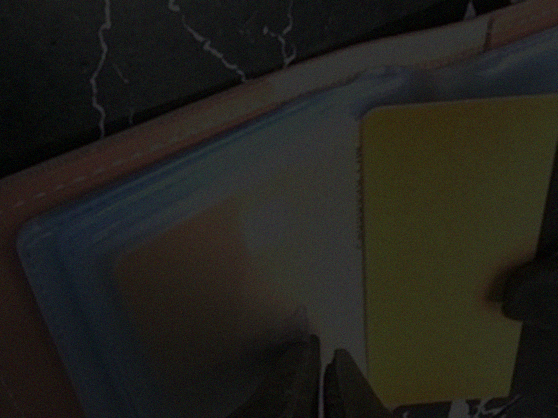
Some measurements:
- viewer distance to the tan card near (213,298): 124 mm
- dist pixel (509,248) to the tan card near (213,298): 61 mm
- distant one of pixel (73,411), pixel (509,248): pixel (509,248)
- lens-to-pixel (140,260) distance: 110 mm
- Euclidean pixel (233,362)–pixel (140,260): 34 mm
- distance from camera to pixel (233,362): 134 mm
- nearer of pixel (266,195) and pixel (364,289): pixel (266,195)
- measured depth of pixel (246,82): 116 mm
